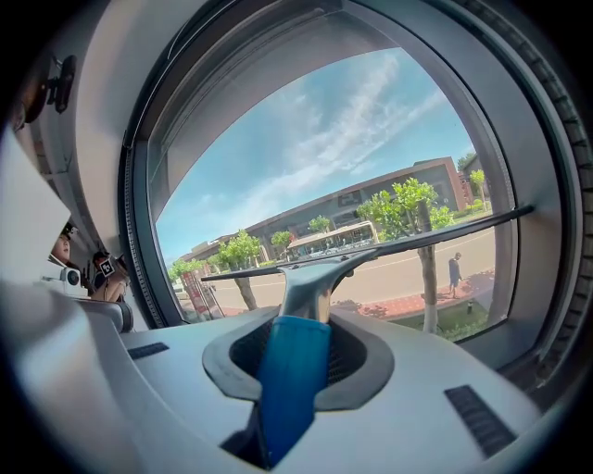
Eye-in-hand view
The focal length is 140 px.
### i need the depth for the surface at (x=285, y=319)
73 mm

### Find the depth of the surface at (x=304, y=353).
66 mm

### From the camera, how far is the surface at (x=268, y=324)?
77 mm

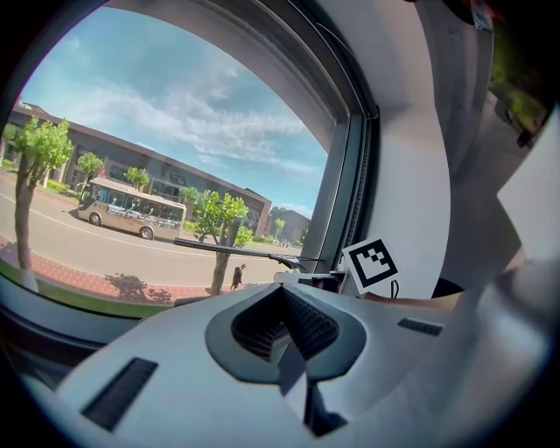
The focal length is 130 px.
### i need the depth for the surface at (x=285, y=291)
93 mm

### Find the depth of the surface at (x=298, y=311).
80 mm

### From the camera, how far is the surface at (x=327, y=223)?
442 mm

